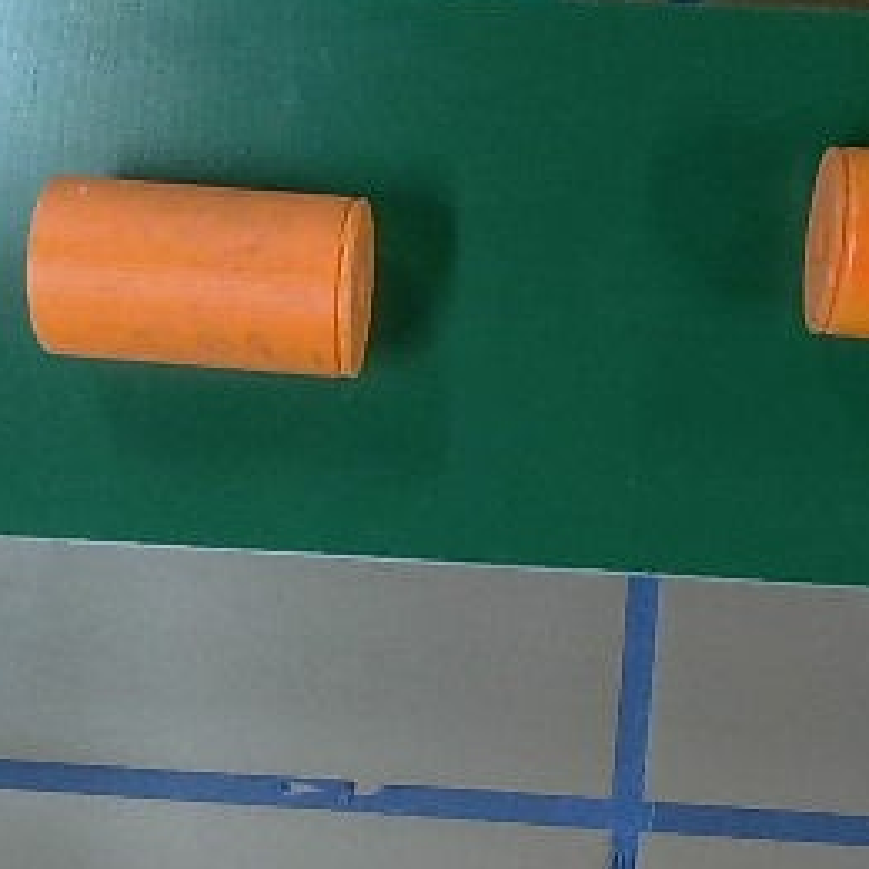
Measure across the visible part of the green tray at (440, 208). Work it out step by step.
Physical span ≈ 14.5 cm
Endpoints: (419, 555), (453, 1)
Apparent span = √((453 − 419)² + (555 − 1)²) = 555 px
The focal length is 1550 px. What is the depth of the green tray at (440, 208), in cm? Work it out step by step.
Distance from the camera = focal length × physical span / apparent span = 1550 × 14.5 / 555 = 40.5 cm
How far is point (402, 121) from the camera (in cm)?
40.7
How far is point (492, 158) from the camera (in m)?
0.41
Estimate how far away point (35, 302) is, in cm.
38.3
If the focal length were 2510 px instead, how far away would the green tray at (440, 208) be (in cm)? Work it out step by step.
Distance from the camera = focal length × physical span / apparent span = 2510 × 14.5 / 555 = 65.6 cm
